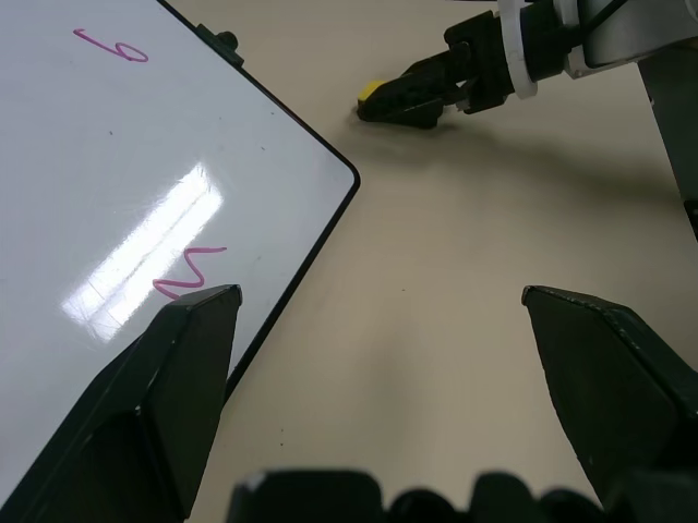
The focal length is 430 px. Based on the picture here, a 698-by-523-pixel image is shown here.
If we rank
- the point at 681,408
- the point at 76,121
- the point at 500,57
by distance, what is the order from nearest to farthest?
1. the point at 681,408
2. the point at 76,121
3. the point at 500,57

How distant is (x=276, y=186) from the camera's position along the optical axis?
270mm

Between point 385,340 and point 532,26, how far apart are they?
21.5 cm

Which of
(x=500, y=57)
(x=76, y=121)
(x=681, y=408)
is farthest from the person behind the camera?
(x=500, y=57)

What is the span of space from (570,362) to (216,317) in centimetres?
7.0

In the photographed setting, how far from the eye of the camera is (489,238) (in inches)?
10.95

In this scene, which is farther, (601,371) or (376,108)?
(376,108)

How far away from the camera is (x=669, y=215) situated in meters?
0.284

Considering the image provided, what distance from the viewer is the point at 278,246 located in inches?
9.94

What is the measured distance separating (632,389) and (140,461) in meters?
0.075

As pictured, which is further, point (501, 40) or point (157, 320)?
point (501, 40)

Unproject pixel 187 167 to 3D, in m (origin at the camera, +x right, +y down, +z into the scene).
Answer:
(-0.089, -0.053, 0.238)

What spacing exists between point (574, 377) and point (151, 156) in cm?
22.2

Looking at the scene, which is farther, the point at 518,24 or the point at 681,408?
the point at 518,24

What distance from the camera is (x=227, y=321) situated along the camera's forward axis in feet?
0.313

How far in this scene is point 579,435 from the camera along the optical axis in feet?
0.261

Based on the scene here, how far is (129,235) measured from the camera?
20.4cm

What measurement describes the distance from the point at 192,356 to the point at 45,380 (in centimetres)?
13.2

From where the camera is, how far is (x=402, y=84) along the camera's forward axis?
317 millimetres

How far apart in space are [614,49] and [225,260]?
25.7 cm

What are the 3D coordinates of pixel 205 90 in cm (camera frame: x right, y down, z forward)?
(-8.9, -10.7, 26.7)

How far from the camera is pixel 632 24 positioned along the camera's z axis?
0.795ft

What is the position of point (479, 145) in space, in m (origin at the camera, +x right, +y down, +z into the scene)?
(0.104, -0.095, 0.345)
